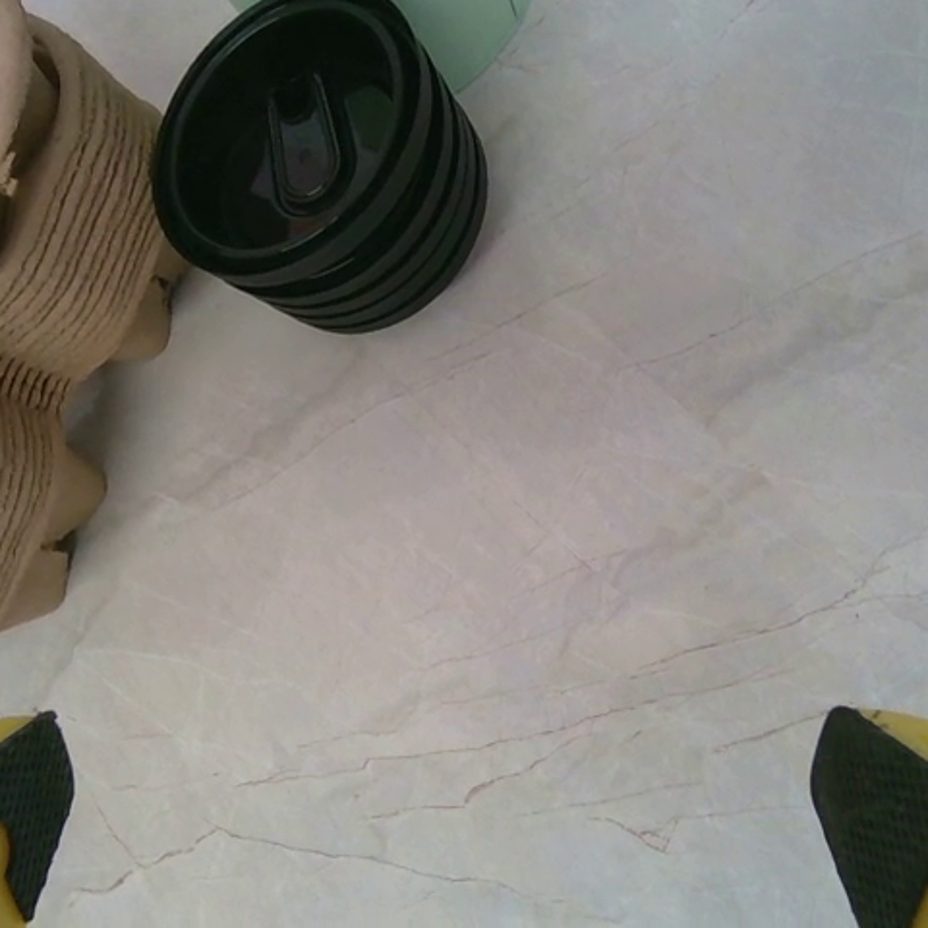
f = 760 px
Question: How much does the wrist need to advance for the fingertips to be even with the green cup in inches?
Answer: Still 9.0 inches.

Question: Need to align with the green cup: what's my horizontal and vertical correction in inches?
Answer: Move 0.4 inches to the right and 3.6 inches up.

